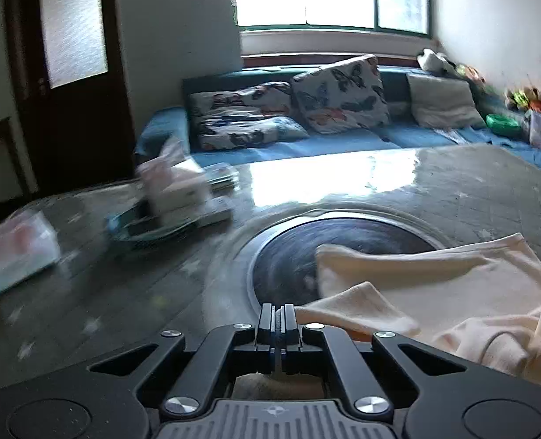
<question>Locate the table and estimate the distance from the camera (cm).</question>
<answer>(472, 178), 53 centimetres</answer>
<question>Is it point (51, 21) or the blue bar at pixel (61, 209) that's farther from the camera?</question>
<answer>This image doesn't seem to have a blue bar in it.</answer>
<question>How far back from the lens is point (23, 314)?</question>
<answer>about 28 centimetres</answer>
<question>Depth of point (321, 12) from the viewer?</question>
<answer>about 247 centimetres</answer>
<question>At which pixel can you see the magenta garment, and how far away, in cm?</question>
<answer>This image doesn't seem to have a magenta garment in it.</answer>
